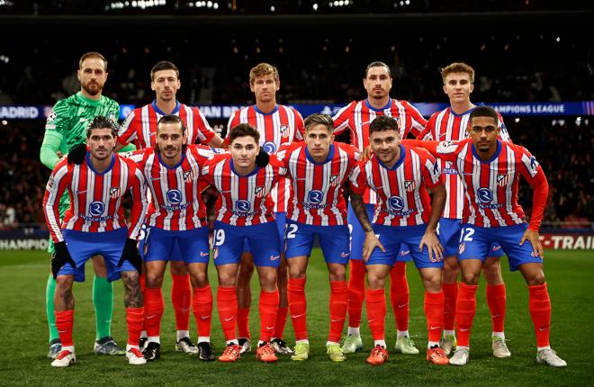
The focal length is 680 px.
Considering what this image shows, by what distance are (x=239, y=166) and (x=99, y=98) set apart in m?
1.59

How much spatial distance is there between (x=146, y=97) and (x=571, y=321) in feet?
58.8

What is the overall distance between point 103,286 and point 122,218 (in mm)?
659

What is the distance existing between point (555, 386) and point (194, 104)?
17.3 meters

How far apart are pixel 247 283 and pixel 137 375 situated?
125 centimetres

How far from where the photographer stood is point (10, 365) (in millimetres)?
4957

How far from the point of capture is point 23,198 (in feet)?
68.9

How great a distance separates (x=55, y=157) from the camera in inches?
211

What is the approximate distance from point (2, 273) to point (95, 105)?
7988 mm

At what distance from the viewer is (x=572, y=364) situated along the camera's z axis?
4.87 m

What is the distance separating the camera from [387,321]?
23.4 feet

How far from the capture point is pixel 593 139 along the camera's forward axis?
2291 centimetres

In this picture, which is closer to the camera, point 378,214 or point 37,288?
point 378,214

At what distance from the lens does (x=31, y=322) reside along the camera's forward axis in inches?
277

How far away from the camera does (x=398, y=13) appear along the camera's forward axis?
20.8 m

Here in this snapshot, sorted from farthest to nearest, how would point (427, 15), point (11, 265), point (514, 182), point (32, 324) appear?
point (427, 15)
point (11, 265)
point (32, 324)
point (514, 182)

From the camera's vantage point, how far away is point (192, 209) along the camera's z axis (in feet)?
17.1

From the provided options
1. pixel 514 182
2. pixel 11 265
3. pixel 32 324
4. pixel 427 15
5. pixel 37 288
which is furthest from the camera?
pixel 427 15

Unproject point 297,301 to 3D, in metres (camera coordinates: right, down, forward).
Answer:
(0.00, 0.81, 5.07)

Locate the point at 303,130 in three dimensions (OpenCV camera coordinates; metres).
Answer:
(0.06, -0.54, 5.90)

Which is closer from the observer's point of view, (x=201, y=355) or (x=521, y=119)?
(x=201, y=355)

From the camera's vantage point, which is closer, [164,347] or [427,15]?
[164,347]

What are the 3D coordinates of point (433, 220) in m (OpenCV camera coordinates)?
(1.00, 0.20, 5.03)
